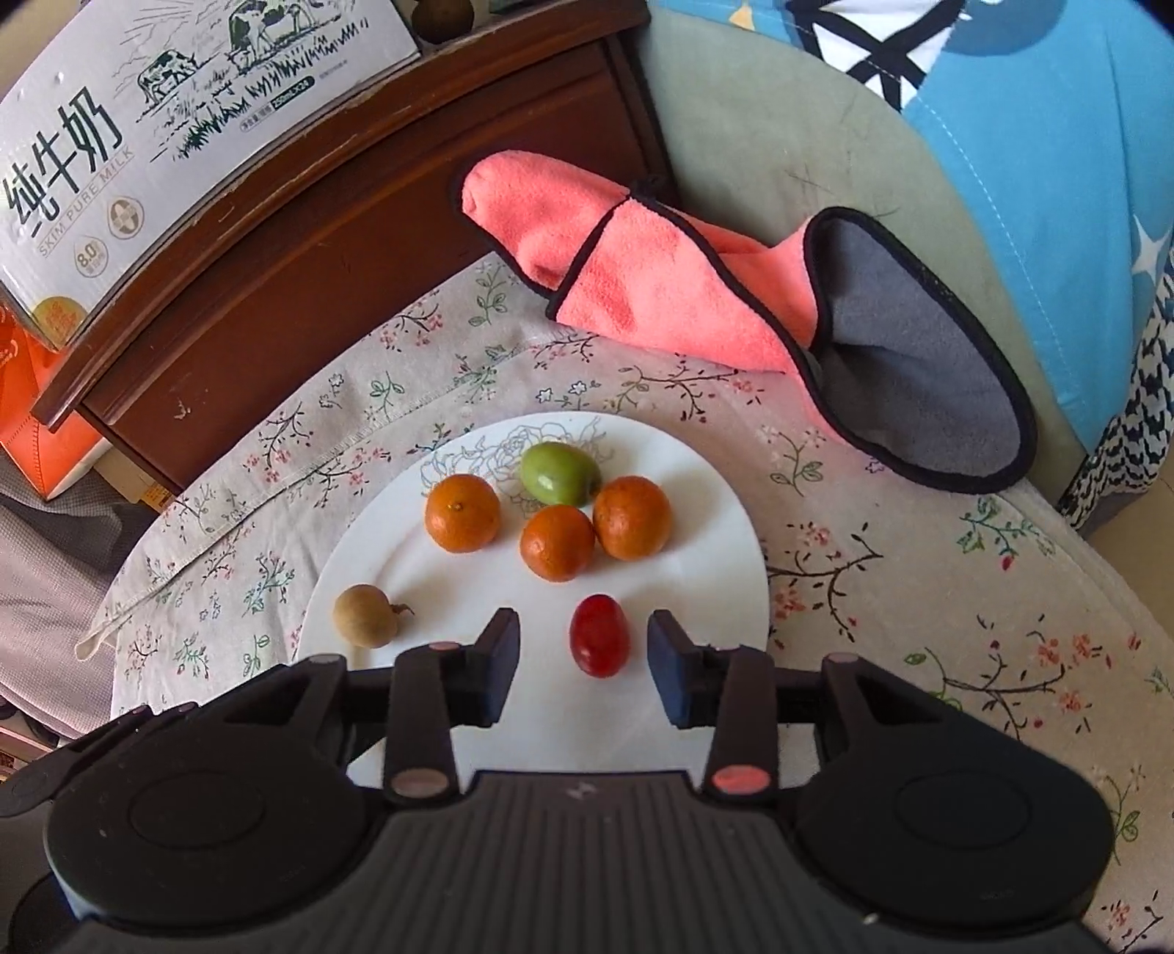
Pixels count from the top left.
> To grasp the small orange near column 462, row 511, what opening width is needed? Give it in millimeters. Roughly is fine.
about 33 millimeters
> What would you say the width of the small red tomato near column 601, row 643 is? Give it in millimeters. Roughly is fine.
about 20 millimeters
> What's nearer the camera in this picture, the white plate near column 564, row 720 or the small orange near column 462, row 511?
the white plate
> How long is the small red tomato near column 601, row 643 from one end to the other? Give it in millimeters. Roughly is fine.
about 28 millimeters
